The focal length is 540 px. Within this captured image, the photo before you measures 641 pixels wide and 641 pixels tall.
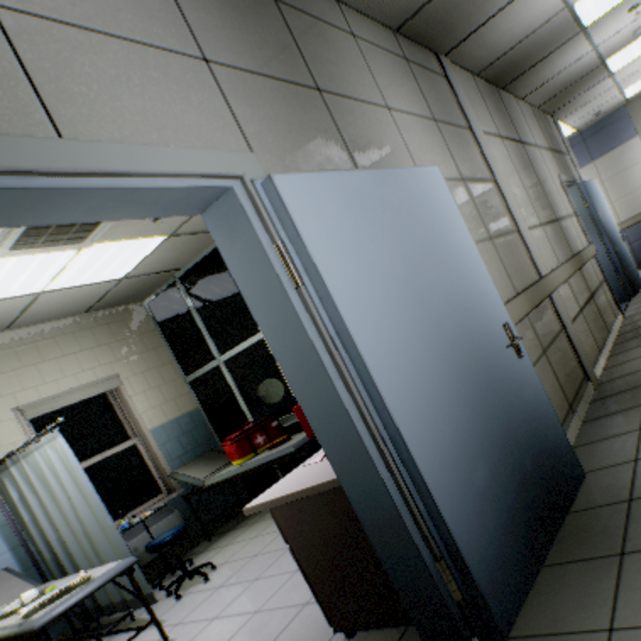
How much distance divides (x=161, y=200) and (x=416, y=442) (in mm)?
1260

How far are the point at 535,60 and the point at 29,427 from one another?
22.7 feet

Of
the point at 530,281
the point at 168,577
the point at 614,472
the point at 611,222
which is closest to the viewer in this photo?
the point at 614,472

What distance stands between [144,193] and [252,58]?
1123mm

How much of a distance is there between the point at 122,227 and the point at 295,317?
374 cm

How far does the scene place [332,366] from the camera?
206 centimetres

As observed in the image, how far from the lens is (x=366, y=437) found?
6.63ft

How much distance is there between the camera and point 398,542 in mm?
2005

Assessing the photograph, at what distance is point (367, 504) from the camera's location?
2.05m

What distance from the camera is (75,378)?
6721 mm

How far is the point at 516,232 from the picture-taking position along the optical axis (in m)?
4.88

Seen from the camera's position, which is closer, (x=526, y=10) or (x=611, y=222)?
(x=526, y=10)

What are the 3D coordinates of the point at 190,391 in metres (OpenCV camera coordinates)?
(-1.85, 1.07, 7.85)

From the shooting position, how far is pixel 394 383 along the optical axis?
213cm

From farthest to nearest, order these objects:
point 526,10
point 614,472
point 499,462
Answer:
point 526,10 → point 614,472 → point 499,462

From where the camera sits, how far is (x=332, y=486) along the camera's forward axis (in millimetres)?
2338

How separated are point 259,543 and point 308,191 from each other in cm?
421

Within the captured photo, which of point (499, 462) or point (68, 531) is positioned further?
point (68, 531)

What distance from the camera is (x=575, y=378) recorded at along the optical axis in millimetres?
4544

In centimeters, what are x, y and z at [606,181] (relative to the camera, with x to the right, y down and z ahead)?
(632, -297, 1210)

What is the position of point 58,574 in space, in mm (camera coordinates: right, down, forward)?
(-2457, 2404, 4959)

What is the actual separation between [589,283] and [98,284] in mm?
5838

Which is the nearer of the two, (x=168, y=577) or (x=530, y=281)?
(x=530, y=281)
